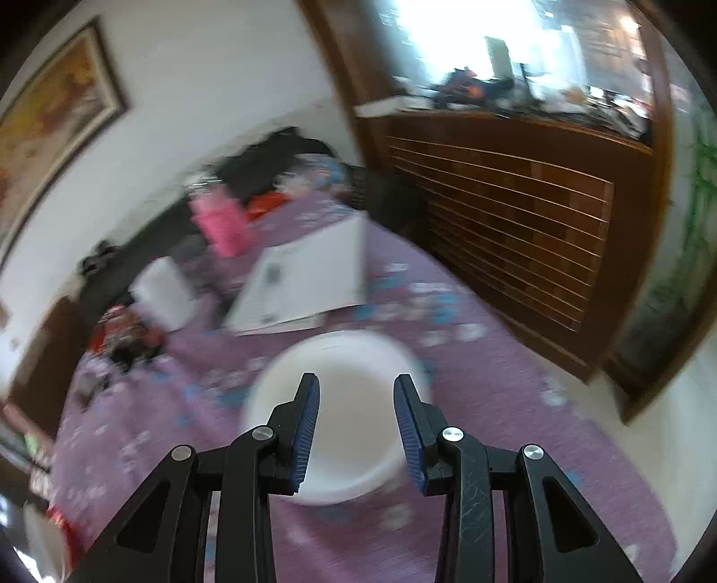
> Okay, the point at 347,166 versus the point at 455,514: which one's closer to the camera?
The point at 455,514
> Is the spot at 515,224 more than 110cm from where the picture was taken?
No
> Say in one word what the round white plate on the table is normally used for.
Eating
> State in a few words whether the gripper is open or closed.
The gripper is open.
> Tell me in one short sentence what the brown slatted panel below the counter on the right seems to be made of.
It seems to be made of wood.
